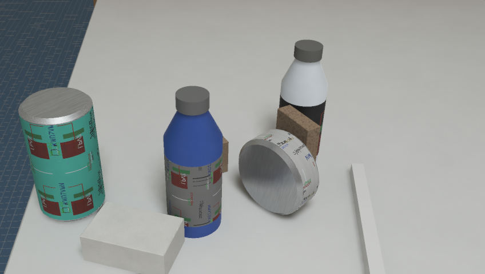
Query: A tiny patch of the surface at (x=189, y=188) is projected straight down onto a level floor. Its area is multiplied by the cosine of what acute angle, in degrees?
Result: About 90°
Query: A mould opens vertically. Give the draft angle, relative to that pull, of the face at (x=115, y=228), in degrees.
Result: About 90°
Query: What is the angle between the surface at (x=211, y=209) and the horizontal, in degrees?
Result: About 90°
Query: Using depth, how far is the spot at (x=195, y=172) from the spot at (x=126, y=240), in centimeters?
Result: About 8.7 cm
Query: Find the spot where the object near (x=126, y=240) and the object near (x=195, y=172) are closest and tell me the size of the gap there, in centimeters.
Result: About 0.6 cm
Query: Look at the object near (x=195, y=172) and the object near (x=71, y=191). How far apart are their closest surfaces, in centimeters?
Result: About 7.0 cm
